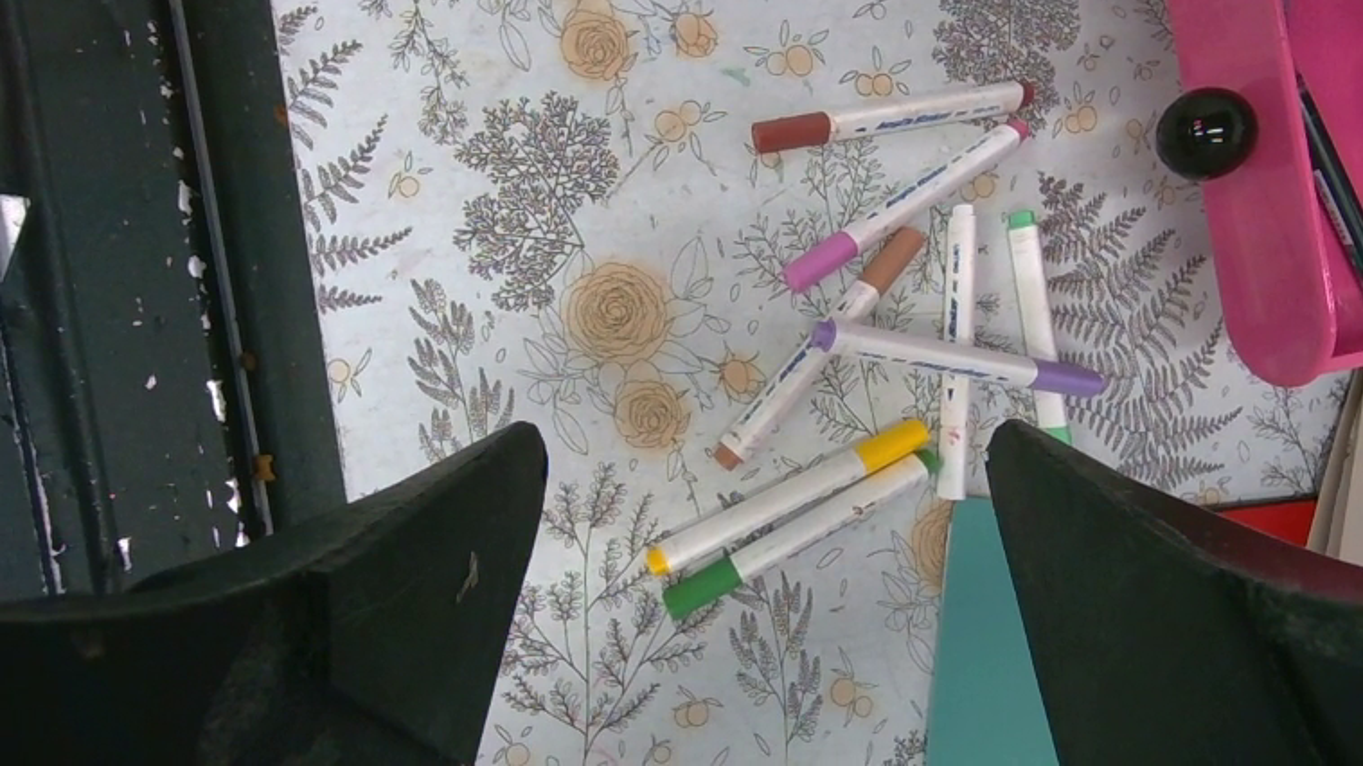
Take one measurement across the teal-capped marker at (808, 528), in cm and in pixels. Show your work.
Actual size: about 12.3 cm
Edge pixels: (668, 607), (936, 457)
Apparent size = sqrt((936 - 668)^2 + (607 - 457)^2) = 307 px
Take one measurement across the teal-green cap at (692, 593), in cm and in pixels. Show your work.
Actual size: about 2.9 cm
Edge pixels: (668, 607), (734, 570)
Apparent size = sqrt((734 - 668)^2 + (607 - 570)^2) = 76 px
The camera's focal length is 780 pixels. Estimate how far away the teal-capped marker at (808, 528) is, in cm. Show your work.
Depth = focal length * actual size / apparent size = 780 * 12.3 / 307 = 31.3 cm
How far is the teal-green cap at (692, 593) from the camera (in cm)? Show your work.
Depth = focal length * actual size / apparent size = 780 * 2.9 / 76 = 29.8 cm
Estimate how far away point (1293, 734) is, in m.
0.064
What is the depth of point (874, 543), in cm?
32.2
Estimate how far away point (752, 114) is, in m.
0.317
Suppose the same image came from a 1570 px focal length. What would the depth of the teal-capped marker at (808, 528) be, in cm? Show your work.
Depth = focal length * actual size / apparent size = 1570 * 12.3 / 307 = 62.9 cm
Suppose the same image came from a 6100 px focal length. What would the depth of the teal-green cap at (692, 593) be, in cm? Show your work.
Depth = focal length * actual size / apparent size = 6100 * 2.9 / 76 = 232.8 cm
